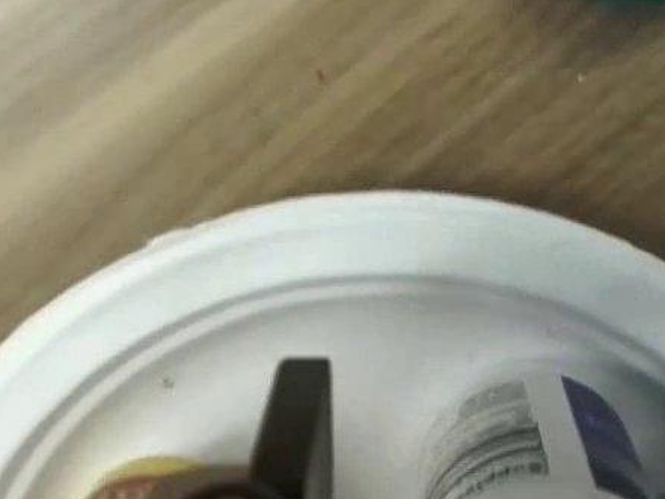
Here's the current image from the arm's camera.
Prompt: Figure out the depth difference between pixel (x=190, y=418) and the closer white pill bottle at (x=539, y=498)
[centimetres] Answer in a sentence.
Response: Taking the white pill bottle at (x=539, y=498) as the reference, pixel (x=190, y=418) is farther away by 6.1 cm.

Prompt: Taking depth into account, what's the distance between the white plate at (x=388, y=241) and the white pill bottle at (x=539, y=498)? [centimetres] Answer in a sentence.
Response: From the white plate at (x=388, y=241) to the white pill bottle at (x=539, y=498) it is 5.7 cm.

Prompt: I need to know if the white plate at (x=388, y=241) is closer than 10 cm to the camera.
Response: no

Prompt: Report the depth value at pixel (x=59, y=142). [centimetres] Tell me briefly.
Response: The camera sees pixel (x=59, y=142) at a depth of 22.9 cm.

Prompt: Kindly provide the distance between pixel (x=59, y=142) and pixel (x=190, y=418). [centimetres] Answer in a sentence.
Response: A string stretched from pixel (x=59, y=142) to pixel (x=190, y=418) would measure 6.4 cm.

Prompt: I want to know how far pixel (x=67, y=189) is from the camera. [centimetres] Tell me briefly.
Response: Pixel (x=67, y=189) is at a depth of 23.2 cm.

